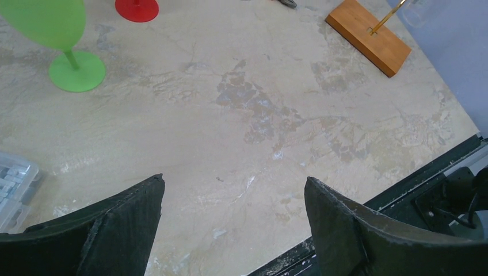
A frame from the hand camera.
1. Is it false that the green plastic goblet sits right of the photo's centre?
yes
2. To close up the packing gap between the gripper and the green plastic goblet, which direction should the green plastic goblet be pushed, as seen from the camera, right or left?
right
